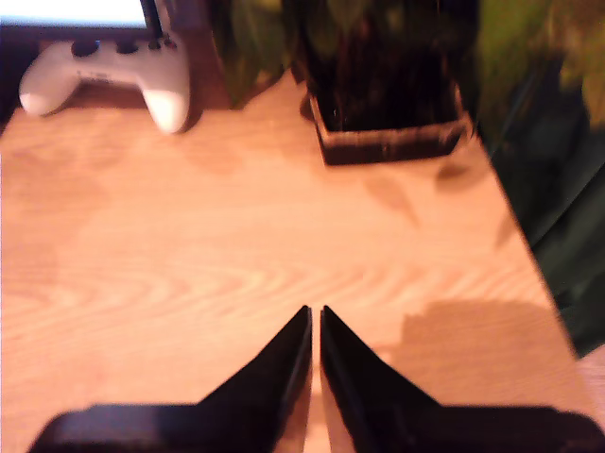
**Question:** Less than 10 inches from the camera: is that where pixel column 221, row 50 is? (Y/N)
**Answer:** N

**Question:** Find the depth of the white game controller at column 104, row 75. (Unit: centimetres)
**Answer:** 38.9

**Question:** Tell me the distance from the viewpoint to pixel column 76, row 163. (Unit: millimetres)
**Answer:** 384

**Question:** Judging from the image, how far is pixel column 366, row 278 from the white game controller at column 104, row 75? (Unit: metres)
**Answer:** 0.294

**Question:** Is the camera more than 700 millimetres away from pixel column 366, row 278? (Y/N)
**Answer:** N

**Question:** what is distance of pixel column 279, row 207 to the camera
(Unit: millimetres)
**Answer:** 362

